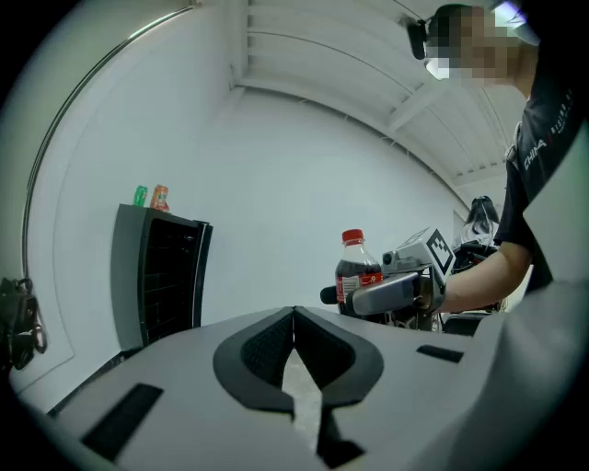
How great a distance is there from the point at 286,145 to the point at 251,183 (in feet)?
1.73

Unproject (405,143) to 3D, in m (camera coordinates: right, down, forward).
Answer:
(1.573, -1.319, 1.449)

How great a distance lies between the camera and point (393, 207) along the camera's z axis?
142.7 cm

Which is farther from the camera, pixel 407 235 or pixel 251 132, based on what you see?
pixel 407 235

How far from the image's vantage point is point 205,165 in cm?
105.7

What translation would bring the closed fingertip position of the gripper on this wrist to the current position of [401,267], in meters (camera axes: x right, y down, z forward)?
(0.145, -0.009, 0.058)

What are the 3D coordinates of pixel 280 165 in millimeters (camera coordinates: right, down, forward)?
(-135, -660, 1197)

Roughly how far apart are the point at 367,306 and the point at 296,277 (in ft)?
3.62

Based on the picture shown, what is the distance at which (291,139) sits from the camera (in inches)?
48.59

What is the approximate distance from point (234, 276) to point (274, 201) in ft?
2.40

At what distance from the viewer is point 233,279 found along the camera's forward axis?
109.0 centimetres

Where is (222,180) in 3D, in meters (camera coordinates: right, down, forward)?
(-0.636, -0.489, 1.092)

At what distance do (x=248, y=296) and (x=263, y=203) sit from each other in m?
0.81

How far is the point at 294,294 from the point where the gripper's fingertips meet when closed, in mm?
1152

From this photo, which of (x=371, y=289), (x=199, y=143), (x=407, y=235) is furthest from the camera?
(x=407, y=235)

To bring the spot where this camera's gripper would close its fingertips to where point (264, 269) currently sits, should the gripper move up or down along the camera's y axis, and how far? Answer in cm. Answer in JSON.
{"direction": "down", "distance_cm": 22.2}

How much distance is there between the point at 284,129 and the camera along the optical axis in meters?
1.23

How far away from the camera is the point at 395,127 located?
128.4 centimetres

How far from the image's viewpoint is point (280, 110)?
1.23 m

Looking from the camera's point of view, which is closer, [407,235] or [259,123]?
[259,123]

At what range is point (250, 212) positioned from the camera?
1.13 meters

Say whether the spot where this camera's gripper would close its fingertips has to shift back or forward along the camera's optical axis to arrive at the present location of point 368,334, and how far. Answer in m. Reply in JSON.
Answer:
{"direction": "back", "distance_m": 0.053}

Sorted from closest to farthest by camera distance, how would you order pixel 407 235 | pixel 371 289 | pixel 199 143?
pixel 371 289, pixel 199 143, pixel 407 235

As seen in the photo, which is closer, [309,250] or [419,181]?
[309,250]

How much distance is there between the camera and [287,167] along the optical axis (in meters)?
1.21

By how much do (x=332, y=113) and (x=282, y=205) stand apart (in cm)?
139.7

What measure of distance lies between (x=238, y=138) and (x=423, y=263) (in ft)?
5.12
